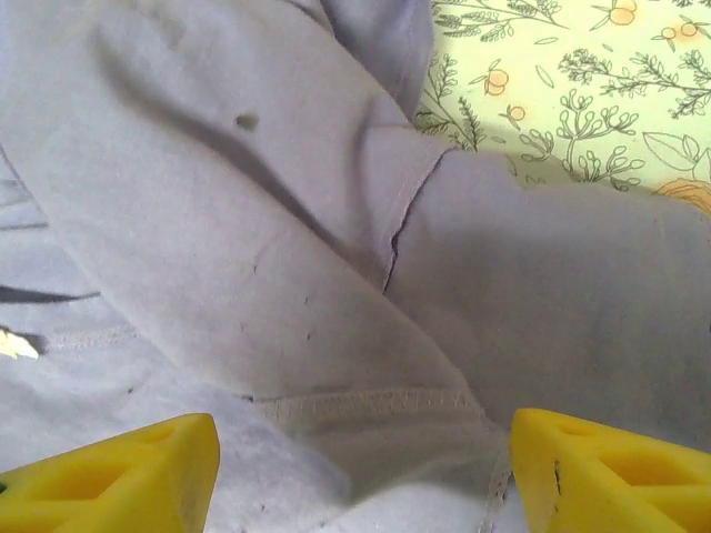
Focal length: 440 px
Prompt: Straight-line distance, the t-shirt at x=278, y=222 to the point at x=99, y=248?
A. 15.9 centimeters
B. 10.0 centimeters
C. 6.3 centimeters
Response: C

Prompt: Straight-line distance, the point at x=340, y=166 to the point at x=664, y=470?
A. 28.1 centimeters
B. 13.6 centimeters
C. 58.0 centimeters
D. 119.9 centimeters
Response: B

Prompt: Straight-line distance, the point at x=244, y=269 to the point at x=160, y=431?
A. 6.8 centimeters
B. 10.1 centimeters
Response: A

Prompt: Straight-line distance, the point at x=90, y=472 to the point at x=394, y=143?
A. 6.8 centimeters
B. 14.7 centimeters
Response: B

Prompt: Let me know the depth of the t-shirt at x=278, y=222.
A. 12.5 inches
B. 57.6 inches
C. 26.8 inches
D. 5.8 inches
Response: D

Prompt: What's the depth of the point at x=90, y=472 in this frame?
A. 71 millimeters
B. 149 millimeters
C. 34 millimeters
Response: A

